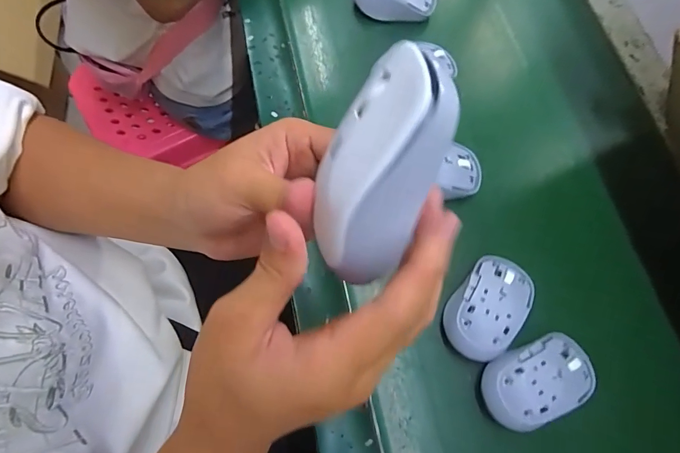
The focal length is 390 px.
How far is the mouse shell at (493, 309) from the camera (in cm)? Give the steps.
Endpoints: (516, 264), (455, 352)
Physical span ≈ 9.7 cm
Apparent span = √((516 - 455)² + (352 - 264)²) = 107 px
Depth = focal length · physical span / apparent span = 390 · 9.7 / 107 = 35.4 cm
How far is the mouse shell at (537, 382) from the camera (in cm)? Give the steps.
Endpoints: (485, 409), (588, 357)
Physical span ≈ 10.1 cm
Apparent span = √((588 - 485)² + (409 - 357)²) = 115 px
Depth = focal length · physical span / apparent span = 390 · 10.1 / 115 = 34.3 cm
